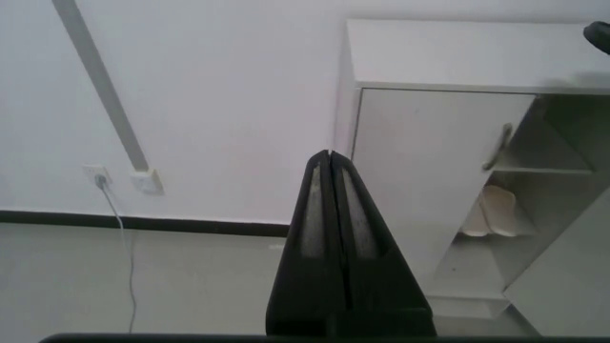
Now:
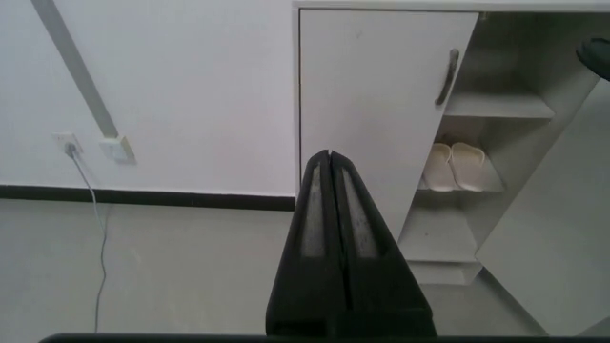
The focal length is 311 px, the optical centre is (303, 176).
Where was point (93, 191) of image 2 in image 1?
[120, 219]
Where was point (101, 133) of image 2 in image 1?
[132, 167]
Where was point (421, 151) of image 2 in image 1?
[463, 207]
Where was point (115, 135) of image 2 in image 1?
[146, 169]
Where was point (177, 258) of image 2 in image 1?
[205, 288]
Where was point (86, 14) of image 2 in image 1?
[128, 61]
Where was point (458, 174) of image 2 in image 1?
[491, 220]
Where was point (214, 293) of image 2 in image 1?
[244, 326]
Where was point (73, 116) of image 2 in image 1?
[106, 151]
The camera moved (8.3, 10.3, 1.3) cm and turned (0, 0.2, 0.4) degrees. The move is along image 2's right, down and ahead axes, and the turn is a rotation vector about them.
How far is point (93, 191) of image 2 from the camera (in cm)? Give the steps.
In image 1: (120, 219)
Lens distortion: small
Corrected for the turn = (120, 219) rotated by (0, -0.2, -0.4) degrees = (119, 220)
Parallax in y = 220 − 191 = 29 px
Pixels from centre = 220 − 176 = 44 px
Depth = (focal length × move down − pixels from centre × move ahead) ÷ parallax = (311 × 10.3 − 44 × 1.3) ÷ 29 = (3203.3 − 57.2) ÷ 29 = 3146.1 ÷ 29 = 108.5 cm
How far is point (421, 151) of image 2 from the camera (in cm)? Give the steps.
In image 1: (463, 207)
Lens distortion: small
Corrected for the turn = (463, 207) rotated by (0, -0.2, -0.4) degrees = (462, 206)
Parallax in y = 206 − 151 = 55 px
Pixels from centre = 206 − 176 = 30 px
Depth = (focal length × move down − pixels from centre × move ahead) ÷ parallax = (311 × 10.3 − 30 × 1.3) ÷ 55 = (3203.3 − 39) ÷ 55 = 3164.3 ÷ 55 = 57.5 cm
